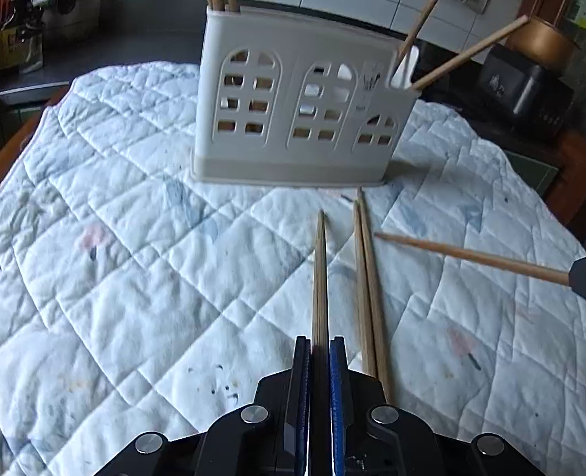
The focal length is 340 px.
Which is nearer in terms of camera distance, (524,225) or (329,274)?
(329,274)

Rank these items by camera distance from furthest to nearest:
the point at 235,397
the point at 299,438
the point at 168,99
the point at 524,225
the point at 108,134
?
the point at 168,99 → the point at 524,225 → the point at 108,134 → the point at 235,397 → the point at 299,438

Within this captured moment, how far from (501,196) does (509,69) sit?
72.3 cm

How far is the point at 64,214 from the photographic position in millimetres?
230

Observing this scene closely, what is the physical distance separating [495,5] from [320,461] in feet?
4.97

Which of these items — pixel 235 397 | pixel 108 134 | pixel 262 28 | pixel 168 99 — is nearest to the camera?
pixel 235 397

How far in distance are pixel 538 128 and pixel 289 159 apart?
3.198ft

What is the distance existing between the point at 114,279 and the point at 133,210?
0.07m

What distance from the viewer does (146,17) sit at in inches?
32.76

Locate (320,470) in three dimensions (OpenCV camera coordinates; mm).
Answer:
(7, 65, 80)

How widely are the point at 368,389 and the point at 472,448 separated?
3.6cm

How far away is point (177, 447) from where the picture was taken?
6.7cm

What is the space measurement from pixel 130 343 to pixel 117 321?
0.02m

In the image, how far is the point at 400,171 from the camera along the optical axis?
38.1cm

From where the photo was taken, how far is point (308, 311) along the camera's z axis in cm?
21.0

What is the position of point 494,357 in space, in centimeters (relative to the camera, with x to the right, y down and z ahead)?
(14.5, 8.6, 20.7)

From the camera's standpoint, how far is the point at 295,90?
0.25m

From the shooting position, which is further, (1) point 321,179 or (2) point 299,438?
(1) point 321,179

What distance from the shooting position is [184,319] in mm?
189

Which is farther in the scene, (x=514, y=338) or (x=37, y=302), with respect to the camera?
(x=514, y=338)

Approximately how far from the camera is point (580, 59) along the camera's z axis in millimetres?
789

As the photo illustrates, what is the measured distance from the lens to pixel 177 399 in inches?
6.04

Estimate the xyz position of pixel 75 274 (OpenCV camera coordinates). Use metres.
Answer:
(-0.145, 0.021, 0.194)
